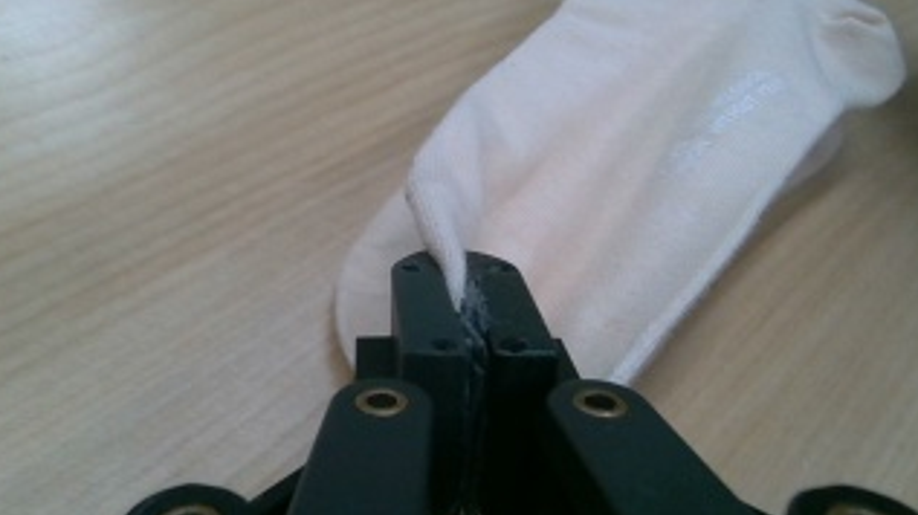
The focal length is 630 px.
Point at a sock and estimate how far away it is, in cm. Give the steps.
Pixel: (612, 157)
Edges: (502, 65), (723, 266)
Size in the image = √((723 − 502)² + (266 − 65)²) = 299 px
Actual size ≈ 7.2 cm
Distance from the camera = focal length × actual size / size in the image = 630 × 7.2 / 299 = 15.2 cm
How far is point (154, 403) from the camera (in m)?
0.115
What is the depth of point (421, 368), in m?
0.081
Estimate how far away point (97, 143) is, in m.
0.144
